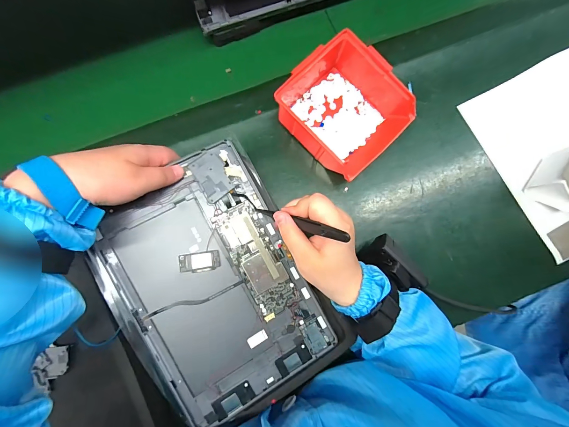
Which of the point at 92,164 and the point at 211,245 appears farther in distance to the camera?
the point at 211,245

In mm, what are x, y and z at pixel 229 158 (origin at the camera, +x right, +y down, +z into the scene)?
(-60, -60, 300)

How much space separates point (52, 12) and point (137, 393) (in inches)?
27.26

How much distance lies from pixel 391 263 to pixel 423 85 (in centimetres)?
25.2

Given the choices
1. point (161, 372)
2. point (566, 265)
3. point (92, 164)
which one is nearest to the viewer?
point (92, 164)

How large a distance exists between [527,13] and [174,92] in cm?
50.9

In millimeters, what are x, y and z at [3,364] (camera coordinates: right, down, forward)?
(-193, 103, 188)

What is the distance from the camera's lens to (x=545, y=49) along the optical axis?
1.196ft

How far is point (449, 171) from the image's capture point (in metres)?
0.367

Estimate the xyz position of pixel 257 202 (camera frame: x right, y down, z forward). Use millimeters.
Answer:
(-30, -12, 302)

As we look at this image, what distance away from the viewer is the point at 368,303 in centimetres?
26.3

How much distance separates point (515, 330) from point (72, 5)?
3.466 ft

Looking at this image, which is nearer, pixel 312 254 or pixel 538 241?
pixel 312 254

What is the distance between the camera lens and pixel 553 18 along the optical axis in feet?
1.214

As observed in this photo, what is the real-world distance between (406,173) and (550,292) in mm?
376

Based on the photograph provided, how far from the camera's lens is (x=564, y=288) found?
47.5cm

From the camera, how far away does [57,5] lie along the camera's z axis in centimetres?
52.8

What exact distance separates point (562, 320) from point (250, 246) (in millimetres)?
562

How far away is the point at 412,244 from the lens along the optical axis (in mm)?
358

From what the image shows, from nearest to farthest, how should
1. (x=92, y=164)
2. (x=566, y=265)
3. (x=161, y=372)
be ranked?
(x=92, y=164)
(x=161, y=372)
(x=566, y=265)

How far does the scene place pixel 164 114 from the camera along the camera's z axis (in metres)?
0.390

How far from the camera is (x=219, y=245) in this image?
0.291 m

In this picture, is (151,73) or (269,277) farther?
(151,73)
